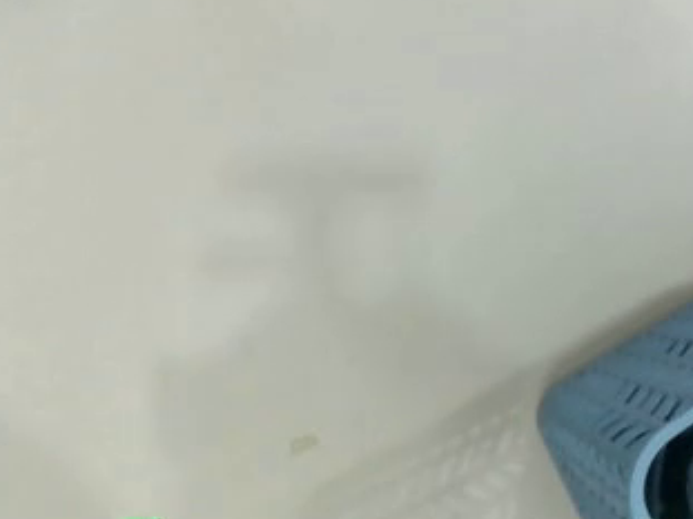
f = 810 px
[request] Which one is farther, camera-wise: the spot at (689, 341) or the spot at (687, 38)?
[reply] spot at (687, 38)
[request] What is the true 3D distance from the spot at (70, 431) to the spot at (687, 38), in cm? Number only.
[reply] 34.3
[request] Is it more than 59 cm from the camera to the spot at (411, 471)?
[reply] No
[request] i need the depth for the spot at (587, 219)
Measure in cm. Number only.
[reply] 36.1
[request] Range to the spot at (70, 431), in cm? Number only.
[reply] 34.3
